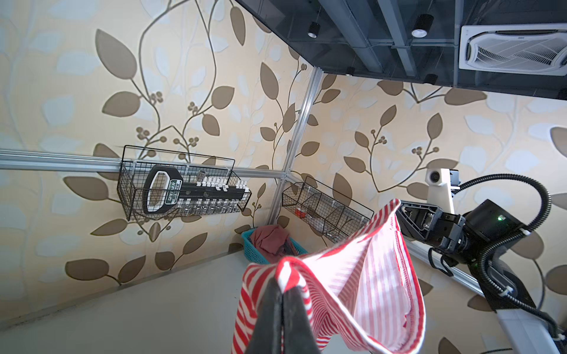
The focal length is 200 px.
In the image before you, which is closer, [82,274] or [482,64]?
[482,64]

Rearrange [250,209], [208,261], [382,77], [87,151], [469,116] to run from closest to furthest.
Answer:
1. [87,151]
2. [469,116]
3. [382,77]
4. [208,261]
5. [250,209]

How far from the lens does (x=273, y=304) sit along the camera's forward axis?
74mm

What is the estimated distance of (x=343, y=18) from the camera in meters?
0.552

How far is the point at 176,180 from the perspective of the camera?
1.733 feet

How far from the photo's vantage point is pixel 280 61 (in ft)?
2.685

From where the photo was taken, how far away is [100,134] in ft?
1.679

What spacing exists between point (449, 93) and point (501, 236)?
0.544 metres

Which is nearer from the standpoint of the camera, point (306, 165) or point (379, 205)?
point (379, 205)

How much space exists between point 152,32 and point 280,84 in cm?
48.3

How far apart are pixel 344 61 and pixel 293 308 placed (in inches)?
37.05

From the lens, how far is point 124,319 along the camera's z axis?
0.589 meters

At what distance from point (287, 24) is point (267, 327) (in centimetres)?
85.6

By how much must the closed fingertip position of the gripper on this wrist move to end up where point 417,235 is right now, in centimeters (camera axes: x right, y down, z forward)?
(24.8, 5.0, 26.8)

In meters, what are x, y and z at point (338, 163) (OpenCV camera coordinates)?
(0.266, -0.057, 0.932)

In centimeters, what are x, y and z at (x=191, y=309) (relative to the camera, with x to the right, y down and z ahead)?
(-31.2, 42.4, 67.7)

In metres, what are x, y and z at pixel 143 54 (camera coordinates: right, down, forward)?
(-0.362, -0.297, 0.514)

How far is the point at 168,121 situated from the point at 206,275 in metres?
0.584

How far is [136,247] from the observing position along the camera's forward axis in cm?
68.5

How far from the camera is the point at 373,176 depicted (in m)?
0.840

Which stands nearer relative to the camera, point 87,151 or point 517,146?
point 87,151

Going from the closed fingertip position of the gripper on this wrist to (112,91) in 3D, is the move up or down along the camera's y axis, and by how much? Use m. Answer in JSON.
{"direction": "up", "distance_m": 0.252}

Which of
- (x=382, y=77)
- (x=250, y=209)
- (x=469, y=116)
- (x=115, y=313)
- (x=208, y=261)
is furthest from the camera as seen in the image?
(x=250, y=209)

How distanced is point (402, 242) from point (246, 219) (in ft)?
3.006

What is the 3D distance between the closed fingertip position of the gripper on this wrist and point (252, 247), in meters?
0.887

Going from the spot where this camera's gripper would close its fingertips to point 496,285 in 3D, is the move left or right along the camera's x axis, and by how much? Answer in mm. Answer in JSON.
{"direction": "right", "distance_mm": 367}

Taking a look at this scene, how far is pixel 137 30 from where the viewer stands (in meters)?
0.489
